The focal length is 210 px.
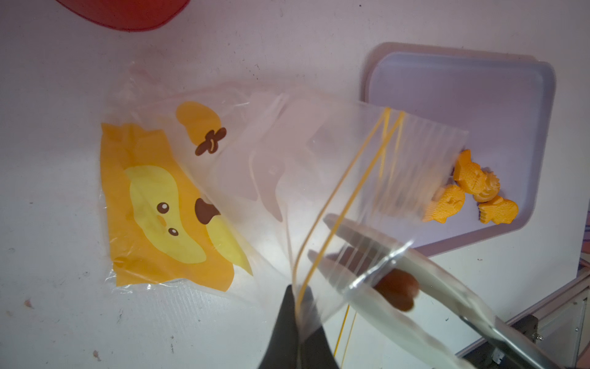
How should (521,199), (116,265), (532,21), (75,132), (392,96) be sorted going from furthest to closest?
(521,199) → (532,21) → (392,96) → (116,265) → (75,132)

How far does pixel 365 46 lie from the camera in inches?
8.04

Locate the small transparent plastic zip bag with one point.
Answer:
[166,204]

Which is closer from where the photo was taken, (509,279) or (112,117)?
(112,117)

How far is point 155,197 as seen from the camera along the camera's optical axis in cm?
15.9

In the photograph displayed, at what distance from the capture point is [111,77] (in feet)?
0.48

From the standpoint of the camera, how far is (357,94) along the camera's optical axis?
210 millimetres

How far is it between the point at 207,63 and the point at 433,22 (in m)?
0.24

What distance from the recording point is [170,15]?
0.493 feet

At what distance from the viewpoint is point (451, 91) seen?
0.25 m

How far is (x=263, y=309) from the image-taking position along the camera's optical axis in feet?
0.71

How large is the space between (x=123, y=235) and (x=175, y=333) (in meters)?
0.10

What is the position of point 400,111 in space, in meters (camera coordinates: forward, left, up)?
(0.228, -0.116, 0.073)

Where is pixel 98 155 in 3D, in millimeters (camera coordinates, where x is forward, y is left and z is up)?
(151, 145, 18)

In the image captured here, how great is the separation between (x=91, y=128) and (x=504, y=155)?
0.48m

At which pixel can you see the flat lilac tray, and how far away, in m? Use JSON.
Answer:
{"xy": [447, 95], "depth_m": 0.248}

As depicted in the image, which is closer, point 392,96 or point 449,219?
point 392,96

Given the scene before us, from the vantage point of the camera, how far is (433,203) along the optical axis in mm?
255

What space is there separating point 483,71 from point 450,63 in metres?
0.06
